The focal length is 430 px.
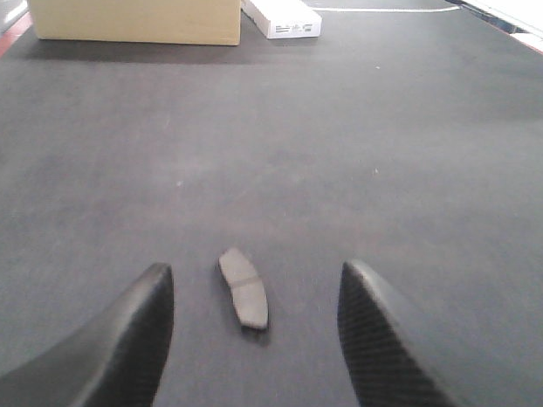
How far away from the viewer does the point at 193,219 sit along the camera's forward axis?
0.51m

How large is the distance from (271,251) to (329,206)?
11.2cm

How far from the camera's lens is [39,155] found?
0.59 metres

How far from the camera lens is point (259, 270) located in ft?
1.49

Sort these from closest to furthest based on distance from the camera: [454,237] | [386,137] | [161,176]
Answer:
1. [454,237]
2. [161,176]
3. [386,137]

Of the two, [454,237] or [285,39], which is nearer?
[454,237]

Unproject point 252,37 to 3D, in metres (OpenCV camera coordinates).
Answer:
(-0.047, -0.414, 1.062)

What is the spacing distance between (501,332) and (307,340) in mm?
184

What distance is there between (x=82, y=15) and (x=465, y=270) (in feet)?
2.97

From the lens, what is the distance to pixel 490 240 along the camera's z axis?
51.7 cm

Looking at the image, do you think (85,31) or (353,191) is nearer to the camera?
(353,191)

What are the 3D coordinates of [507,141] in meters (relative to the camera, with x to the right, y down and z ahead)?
(0.384, -0.102, 0.716)

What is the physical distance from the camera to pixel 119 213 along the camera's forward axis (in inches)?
20.06

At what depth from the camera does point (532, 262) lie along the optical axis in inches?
19.43

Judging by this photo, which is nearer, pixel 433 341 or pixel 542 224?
pixel 433 341

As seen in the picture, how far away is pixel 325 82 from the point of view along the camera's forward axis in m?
0.86

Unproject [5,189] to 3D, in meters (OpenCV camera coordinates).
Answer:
(-0.329, -0.017, 0.529)

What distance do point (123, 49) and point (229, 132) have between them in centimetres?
43.6

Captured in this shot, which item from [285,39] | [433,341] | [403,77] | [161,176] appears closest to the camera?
[433,341]

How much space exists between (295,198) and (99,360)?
48.9 cm

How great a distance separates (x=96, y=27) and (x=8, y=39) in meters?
0.20

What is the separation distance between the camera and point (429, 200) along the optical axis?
57.1 cm

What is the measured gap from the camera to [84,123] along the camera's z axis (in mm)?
672
